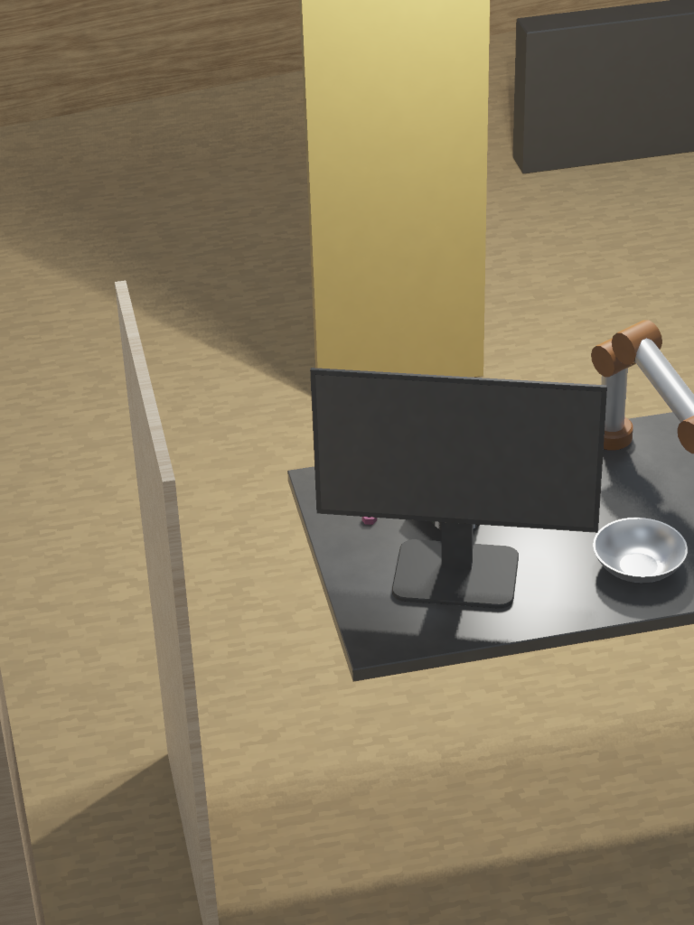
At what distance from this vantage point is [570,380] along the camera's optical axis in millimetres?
5406

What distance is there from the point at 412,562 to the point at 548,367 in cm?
190.0

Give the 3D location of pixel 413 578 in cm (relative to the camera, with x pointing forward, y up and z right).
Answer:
(362.7, -21.1, 12.0)

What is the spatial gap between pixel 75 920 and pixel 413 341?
1.97 m

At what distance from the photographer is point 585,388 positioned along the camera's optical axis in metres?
3.36

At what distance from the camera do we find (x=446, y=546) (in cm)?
361.7

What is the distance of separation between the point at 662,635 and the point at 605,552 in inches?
38.23

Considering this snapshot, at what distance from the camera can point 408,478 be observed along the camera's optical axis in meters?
3.52

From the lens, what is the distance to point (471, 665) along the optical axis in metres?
4.51

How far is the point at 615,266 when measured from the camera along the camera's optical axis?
5.87 metres

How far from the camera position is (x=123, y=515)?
498.4 centimetres

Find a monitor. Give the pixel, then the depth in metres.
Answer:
(458, 468), 3.495 metres

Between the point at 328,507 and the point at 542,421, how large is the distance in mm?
435

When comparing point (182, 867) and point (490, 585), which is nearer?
point (490, 585)

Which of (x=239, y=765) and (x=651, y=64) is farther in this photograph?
(x=651, y=64)

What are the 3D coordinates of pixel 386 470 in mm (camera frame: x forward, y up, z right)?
(3520, -14, 69)

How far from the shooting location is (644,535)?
369.1cm
